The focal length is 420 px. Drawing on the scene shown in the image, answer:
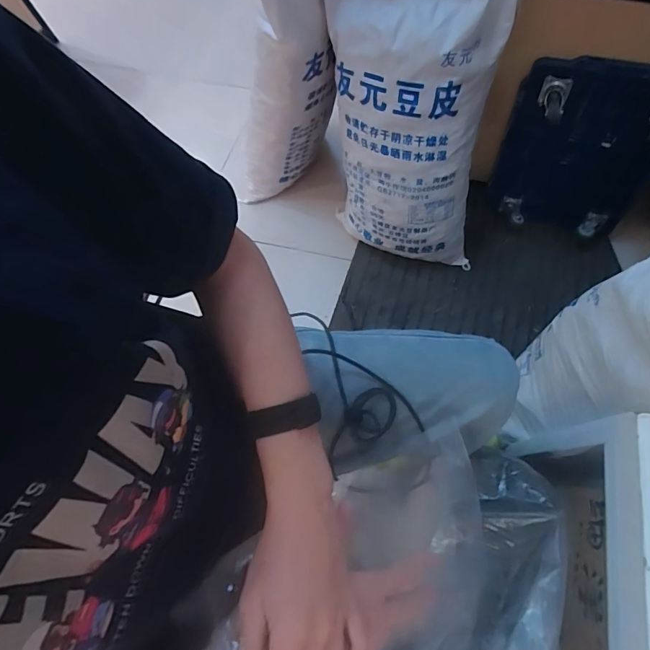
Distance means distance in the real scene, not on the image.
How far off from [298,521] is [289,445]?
5.5 cm

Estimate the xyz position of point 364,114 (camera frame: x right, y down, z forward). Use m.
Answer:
(0.086, -0.443, 0.823)

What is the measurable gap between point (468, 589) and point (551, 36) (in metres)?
0.99

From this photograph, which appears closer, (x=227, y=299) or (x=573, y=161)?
(x=227, y=299)

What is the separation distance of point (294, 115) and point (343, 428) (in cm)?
77.3

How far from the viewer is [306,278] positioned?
4.062ft

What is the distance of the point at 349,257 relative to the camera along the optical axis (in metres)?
1.18

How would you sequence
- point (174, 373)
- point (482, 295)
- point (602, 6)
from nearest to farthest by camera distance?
point (174, 373) < point (602, 6) < point (482, 295)

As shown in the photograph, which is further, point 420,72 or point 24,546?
point 420,72

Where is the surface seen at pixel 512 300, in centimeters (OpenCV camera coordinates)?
(50.4, -7.0, 106.7)

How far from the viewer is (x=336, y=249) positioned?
1.20 metres

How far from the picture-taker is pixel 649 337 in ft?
1.30

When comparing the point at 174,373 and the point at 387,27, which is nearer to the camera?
the point at 174,373

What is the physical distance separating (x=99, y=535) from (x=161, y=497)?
0.137 feet

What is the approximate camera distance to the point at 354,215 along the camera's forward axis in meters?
1.07

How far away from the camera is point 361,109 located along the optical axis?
0.82 metres

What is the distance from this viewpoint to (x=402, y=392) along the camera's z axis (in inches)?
21.24

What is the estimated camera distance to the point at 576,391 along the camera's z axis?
24.77 inches

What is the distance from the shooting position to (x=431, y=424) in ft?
1.76

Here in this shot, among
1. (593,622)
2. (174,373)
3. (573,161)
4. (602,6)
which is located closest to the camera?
(174,373)

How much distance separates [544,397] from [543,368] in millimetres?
52

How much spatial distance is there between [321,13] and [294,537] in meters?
0.87

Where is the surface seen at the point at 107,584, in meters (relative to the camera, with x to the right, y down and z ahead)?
(-0.115, 0.138, 0.270)
